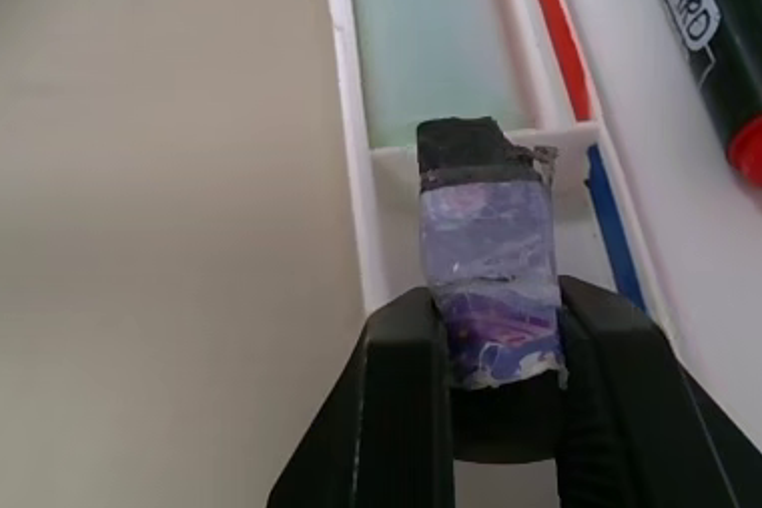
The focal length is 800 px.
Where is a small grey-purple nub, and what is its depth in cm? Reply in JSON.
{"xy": [484, 245], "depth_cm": 9.2}
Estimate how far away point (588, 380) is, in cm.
7.5
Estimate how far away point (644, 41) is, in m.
0.15
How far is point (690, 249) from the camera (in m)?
0.13
